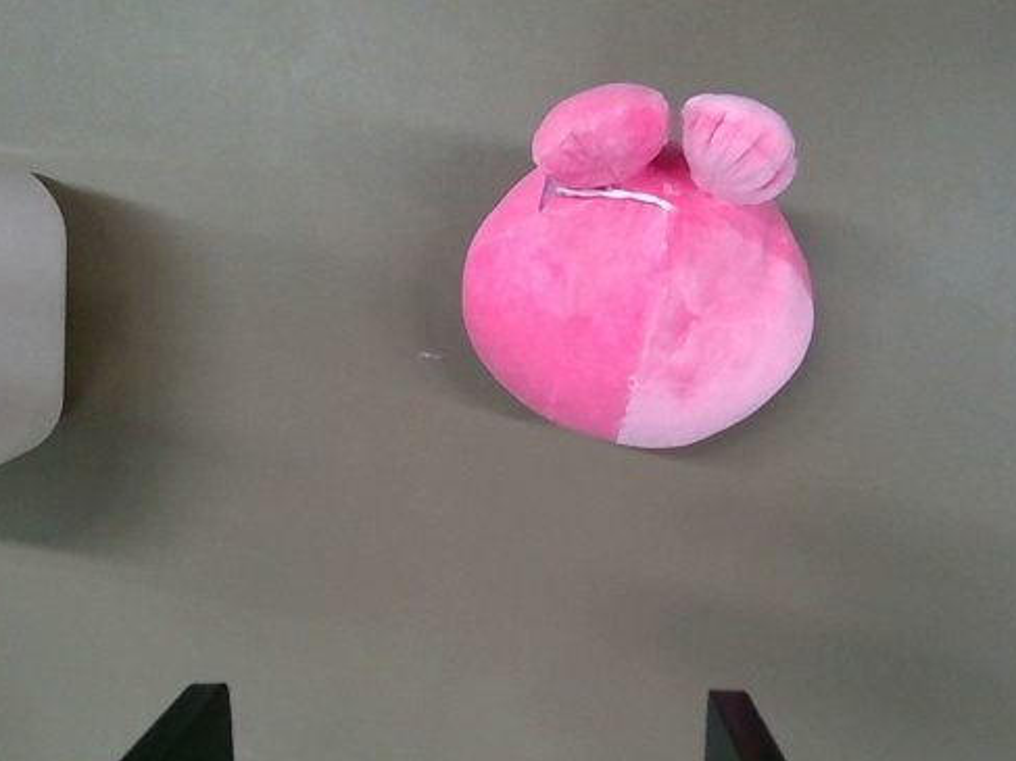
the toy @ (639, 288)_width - 17.5 centimetres
